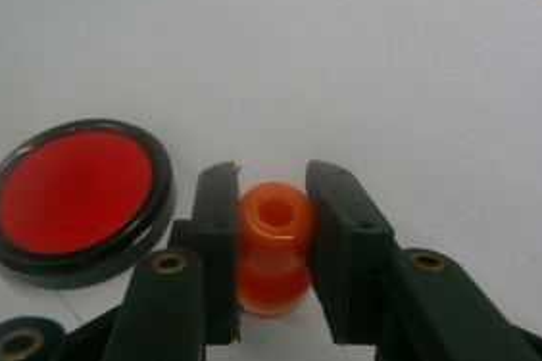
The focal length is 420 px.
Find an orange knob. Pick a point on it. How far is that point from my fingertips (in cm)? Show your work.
Where the fingertips would meet: at (268, 198), depth ≈ 11.2 cm
Orange knob: at (277, 216), depth ≈ 9.4 cm
Ahead = object depth − fingertip depth = 9.4 − 11.2 = -1.8 cm
Right of the fingertips ≈ 0.1 cm
Down from the fingertips ≈ 0.3 cm
Distance = √(ahead² + right² + down²) = √((-1.8)² + 0.1² + 0.3²) = 1.8 cm
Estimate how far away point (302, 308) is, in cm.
12.7
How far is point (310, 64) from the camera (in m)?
0.205
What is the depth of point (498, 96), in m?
0.181
